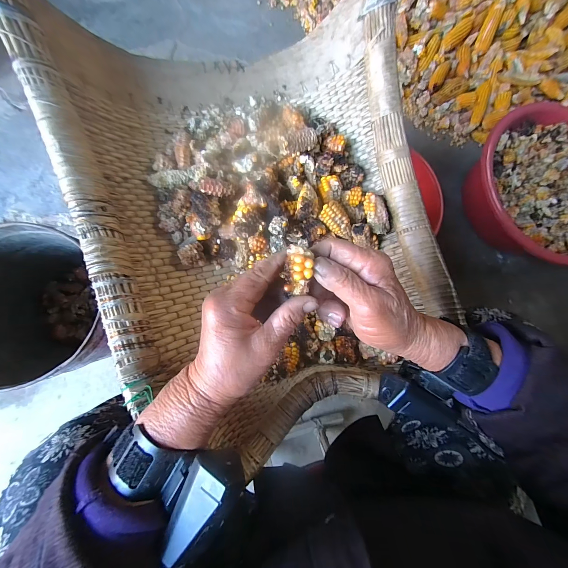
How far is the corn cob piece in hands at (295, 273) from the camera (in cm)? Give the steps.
Edge pixels: (300, 246), (289, 295)
Actual size ≈ 3.8 cm
Size in the image = √((300 - 289)² + (295 - 246)²) = 50 px
Focal length ≈ 260 px
Depth = focal length · actual size / size in the image = 260 · 3.8 / 50 = 19.8 cm
